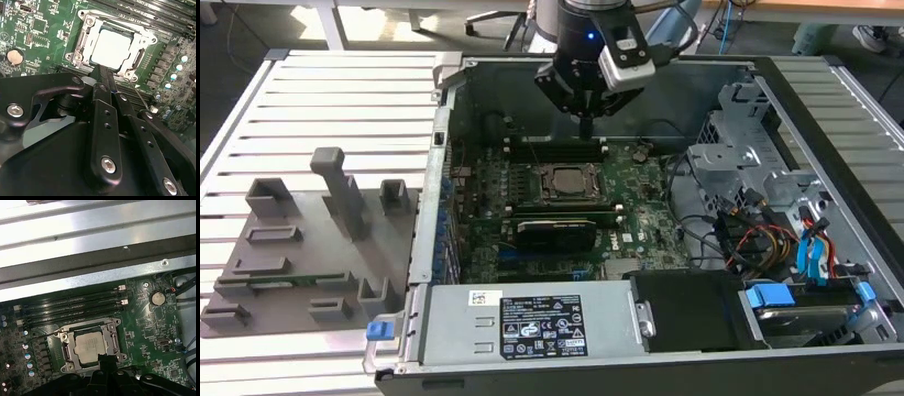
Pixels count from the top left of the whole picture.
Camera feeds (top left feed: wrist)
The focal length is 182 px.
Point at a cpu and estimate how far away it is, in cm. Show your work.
Position in the image: (112, 48)
Endpoints: (95, 43), (129, 56)
Apparent size = sqrt((129 - 95)**2 + (56 - 43)**2) = 36 px
Real size ~ 4.6 cm
Distance = focal length * real size / apparent size = 182 * 4.6 / 36 = 23.3 cm
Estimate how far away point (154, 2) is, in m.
0.208
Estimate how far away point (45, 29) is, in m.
0.229
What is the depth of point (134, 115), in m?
0.110
